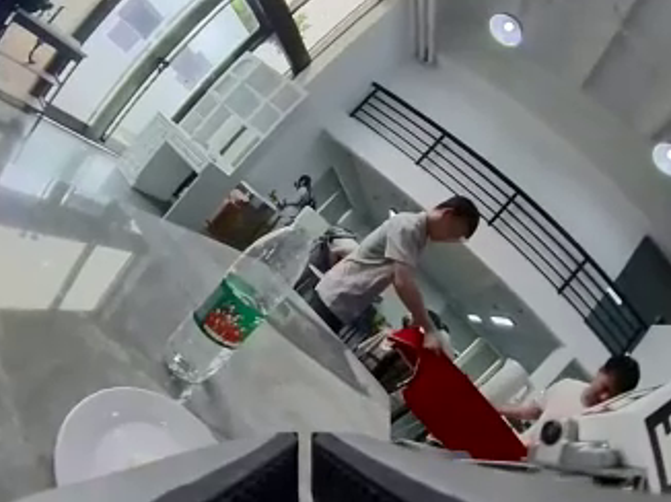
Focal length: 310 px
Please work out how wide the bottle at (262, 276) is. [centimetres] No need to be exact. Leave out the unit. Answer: 6
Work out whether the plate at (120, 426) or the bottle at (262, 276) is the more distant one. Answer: bottle
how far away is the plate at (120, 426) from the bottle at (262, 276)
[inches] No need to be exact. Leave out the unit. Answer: 7
